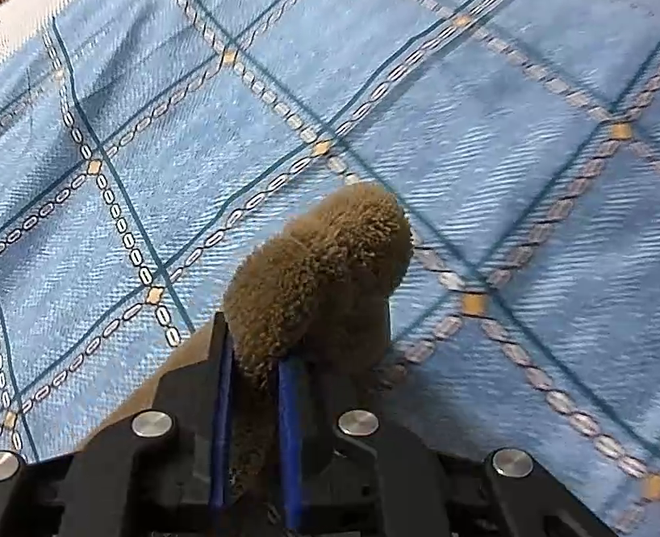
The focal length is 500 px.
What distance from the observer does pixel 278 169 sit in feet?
0.95

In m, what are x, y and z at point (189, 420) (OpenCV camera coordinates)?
(-0.024, 0.027, 0.083)

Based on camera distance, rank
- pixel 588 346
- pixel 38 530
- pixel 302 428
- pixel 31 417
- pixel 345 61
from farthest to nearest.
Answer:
pixel 345 61
pixel 31 417
pixel 588 346
pixel 302 428
pixel 38 530

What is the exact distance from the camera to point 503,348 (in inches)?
8.65

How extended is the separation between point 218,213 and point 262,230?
0.108ft

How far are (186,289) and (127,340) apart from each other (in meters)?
0.05

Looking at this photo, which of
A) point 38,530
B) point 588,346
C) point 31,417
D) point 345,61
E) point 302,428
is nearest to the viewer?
point 38,530

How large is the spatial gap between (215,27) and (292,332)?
32.4 cm

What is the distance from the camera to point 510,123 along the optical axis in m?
0.26

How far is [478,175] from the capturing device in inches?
10.05

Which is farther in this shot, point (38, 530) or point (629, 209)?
point (629, 209)

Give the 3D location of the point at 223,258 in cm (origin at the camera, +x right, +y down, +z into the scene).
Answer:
(-5.9, -0.5, 27.5)

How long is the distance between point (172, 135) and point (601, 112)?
279mm

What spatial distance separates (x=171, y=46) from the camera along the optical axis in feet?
1.17

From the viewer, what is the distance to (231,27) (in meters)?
0.35

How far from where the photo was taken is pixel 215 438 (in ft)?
0.26

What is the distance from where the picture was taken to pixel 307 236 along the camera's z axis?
0.435 ft

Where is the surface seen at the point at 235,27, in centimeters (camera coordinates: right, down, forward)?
(-7.0, -18.5, 35.1)

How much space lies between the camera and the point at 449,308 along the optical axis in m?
0.23

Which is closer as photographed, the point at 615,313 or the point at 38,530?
the point at 38,530

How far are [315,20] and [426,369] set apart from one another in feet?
0.83

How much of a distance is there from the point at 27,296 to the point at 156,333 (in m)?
0.12

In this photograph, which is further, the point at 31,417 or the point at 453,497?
the point at 31,417
